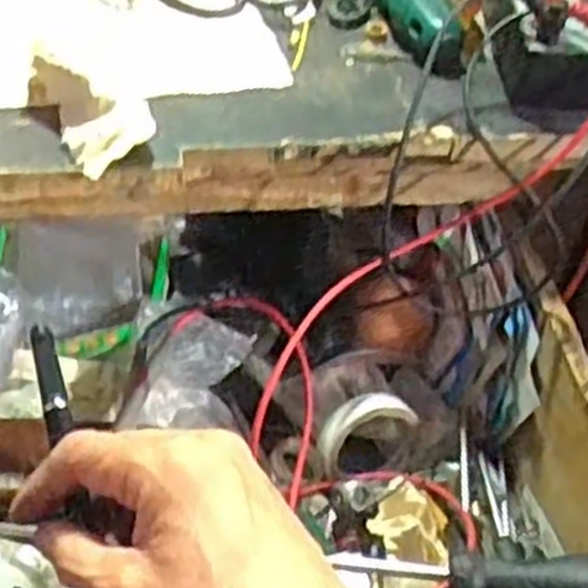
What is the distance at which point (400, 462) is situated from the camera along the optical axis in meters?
0.540

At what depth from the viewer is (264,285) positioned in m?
0.594

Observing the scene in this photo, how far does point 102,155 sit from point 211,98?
0.281 feet

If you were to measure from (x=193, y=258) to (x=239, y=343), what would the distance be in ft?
0.244

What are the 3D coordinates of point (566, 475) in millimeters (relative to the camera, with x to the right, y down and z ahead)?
(138, 93, 491)

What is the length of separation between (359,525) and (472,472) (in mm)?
75

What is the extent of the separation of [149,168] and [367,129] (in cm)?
11.2

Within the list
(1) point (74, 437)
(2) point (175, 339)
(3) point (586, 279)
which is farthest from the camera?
(3) point (586, 279)

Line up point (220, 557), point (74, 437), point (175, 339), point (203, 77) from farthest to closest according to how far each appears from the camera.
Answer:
1. point (175, 339)
2. point (203, 77)
3. point (74, 437)
4. point (220, 557)

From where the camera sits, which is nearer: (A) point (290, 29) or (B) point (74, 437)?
(B) point (74, 437)

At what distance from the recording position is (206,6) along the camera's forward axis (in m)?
0.543

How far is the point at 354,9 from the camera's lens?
21.95 inches

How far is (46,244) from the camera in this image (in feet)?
1.876

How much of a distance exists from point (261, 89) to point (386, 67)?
0.074 m

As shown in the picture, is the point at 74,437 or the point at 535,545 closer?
the point at 74,437

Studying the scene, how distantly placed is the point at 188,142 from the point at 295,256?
0.161 m

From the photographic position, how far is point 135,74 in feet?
1.597

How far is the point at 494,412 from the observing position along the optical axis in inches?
21.49

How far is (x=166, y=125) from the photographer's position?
46.2cm

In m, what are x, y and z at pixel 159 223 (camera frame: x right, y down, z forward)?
(-0.086, -0.045, 0.596)

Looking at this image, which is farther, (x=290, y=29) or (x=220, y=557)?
(x=290, y=29)

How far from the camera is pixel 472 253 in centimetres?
55.6

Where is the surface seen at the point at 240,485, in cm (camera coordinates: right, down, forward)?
(-2.0, 7.1, 34.2)
